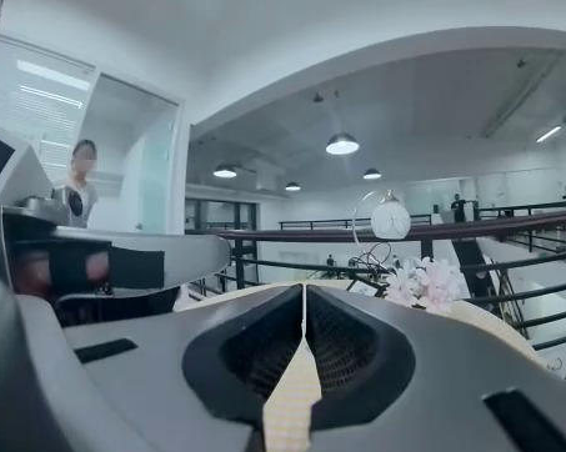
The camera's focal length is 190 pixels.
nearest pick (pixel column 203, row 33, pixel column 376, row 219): Pixel column 376, row 219
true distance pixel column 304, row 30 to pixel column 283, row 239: 67.3 inches
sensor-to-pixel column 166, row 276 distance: 3.3 inches
